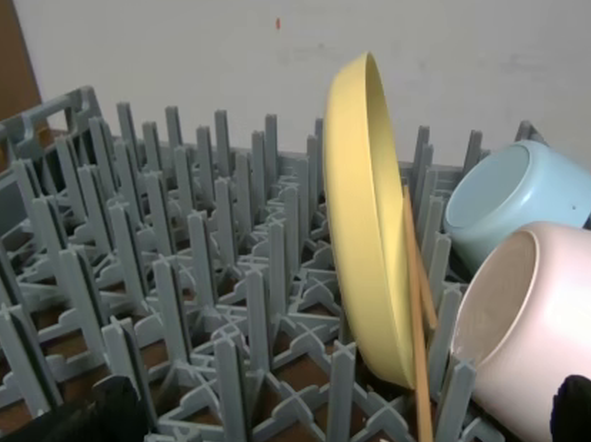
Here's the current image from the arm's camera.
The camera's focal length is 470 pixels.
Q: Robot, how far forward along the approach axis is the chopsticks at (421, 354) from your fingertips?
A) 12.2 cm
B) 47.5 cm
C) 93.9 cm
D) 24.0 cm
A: A
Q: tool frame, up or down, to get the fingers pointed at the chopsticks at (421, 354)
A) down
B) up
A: A
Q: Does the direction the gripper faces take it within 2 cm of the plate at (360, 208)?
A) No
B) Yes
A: B
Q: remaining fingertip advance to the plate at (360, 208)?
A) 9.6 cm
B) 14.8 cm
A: A
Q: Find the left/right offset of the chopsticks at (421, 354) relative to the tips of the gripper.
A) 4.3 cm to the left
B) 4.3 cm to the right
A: B
